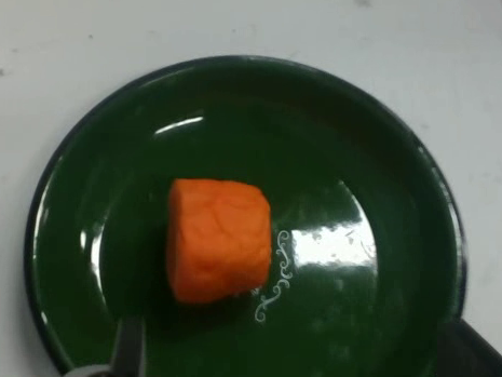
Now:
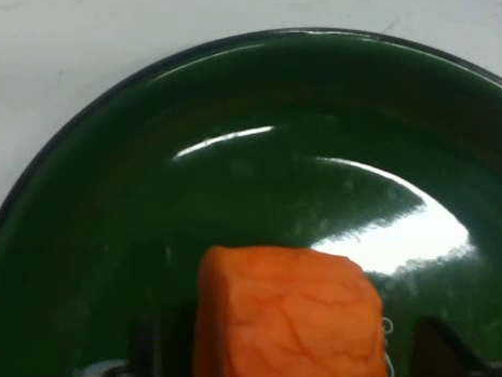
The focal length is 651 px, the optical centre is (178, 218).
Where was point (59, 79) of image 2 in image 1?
[79, 89]
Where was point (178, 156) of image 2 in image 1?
[156, 133]
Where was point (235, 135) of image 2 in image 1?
[192, 121]
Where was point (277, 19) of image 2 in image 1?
[221, 50]
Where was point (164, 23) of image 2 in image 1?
[147, 53]
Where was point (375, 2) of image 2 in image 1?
[284, 39]
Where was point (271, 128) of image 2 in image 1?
[216, 119]
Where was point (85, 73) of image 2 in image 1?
[95, 86]
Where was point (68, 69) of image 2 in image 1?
[84, 83]
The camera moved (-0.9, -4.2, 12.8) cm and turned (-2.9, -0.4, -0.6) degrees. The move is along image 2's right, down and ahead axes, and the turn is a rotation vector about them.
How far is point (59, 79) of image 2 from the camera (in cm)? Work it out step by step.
Match in image 1: (79, 89)
Lens distortion: small
Corrected for the turn = (79, 89) rotated by (2.9, 0.4, 0.6) degrees = (84, 54)
Disparity in x = 84 - 59 = 25 px
Pixels from centre = 84 - 178 = -94 px
Depth = (focal length * move right - pixels from centre * move ahead) / disparity = (651 * (-0.9) - (-94) * 12.8) / 25 = (-585.9 - (-1203.2)) / 25 = 617.3 / 25 = 24.7 cm
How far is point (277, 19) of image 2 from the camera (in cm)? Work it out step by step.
Match in image 1: (221, 50)
Lens distortion: small
Corrected for the turn = (221, 50) rotated by (2.9, 0.4, 0.6) degrees = (228, 15)
Disparity in x = 228 - 277 = -49 px
Pixels from centre = 228 - 178 = 50 px
Depth = (focal length * move right - pixels from centre * move ahead) / disparity = (651 * (-0.9) - 50 * 12.8) / (-49) = (-585.9 - 640) / (-49) = -1225.9 / (-49) = 25.0 cm
